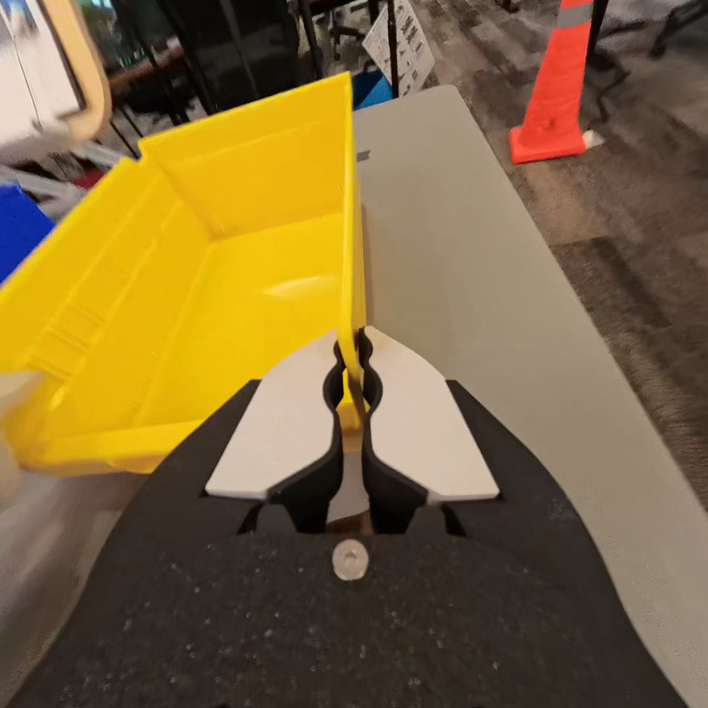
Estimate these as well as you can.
<question>The point at (x=499, y=52) is how far from the camera?</question>
<answer>roughly 89.6 inches</answer>
<question>How far from the camera would you say the point at (x=473, y=669) is?</question>
<answer>roughly 1.5 inches</answer>
<question>Where along the depth axis is the point at (x=252, y=34), counting from the camera?</question>
<answer>roughly 46.5 inches</answer>
<question>Work out how far the point at (x=441, y=169) is from the camera's viewpoint.</question>
<answer>roughly 12.6 inches</answer>
<question>From the camera's point of view, which is nearer: the point at (x=615, y=420) or the point at (x=336, y=628)?</question>
<answer>the point at (x=336, y=628)</answer>
<question>Distance of the point at (x=635, y=516) from the lens?</question>
<answer>roughly 5.1 inches</answer>
<question>how far between the point at (x=615, y=420) and the point at (x=441, y=169)</question>
<answer>roughly 11.5 inches</answer>
